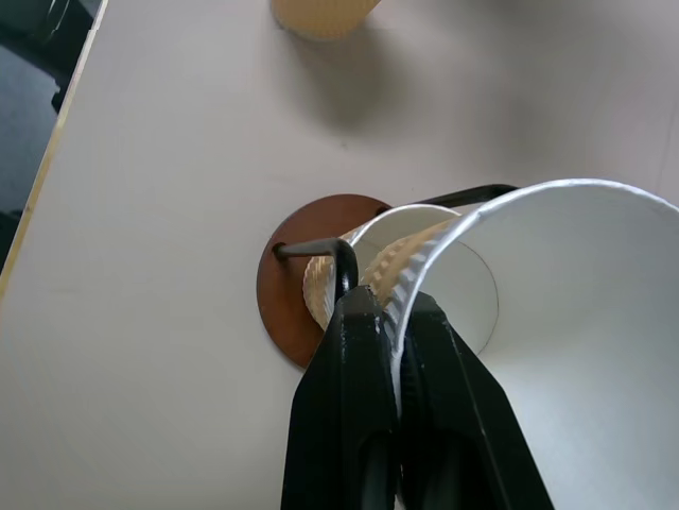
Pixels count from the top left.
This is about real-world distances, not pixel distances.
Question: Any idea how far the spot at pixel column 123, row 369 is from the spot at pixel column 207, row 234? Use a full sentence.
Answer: The actual distance between the spot at pixel column 123, row 369 and the spot at pixel column 207, row 234 is close to 0.082 metres.

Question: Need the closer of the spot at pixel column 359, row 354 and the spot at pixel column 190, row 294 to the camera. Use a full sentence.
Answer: Between the spot at pixel column 190, row 294 and the spot at pixel column 359, row 354, the nearer to the camera turns out to be the spot at pixel column 359, row 354.

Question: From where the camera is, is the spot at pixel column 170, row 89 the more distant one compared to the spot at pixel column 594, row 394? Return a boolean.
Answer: true

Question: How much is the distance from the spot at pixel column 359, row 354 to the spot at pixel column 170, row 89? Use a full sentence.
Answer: The actual distance between the spot at pixel column 359, row 354 and the spot at pixel column 170, row 89 is close to 0.215 metres.

